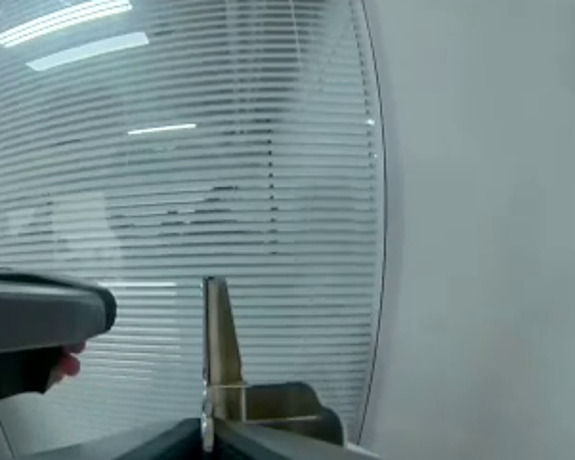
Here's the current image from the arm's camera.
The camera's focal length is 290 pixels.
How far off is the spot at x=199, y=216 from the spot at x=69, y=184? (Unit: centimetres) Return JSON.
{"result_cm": 31.7}
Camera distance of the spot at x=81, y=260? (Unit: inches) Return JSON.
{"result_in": 21.4}
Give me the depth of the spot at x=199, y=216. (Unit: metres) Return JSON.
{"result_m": 0.588}
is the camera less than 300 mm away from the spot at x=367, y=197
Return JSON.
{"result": false}
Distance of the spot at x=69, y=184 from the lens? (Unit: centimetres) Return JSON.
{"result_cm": 53.4}
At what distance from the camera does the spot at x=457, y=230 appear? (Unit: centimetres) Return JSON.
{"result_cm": 63.7}
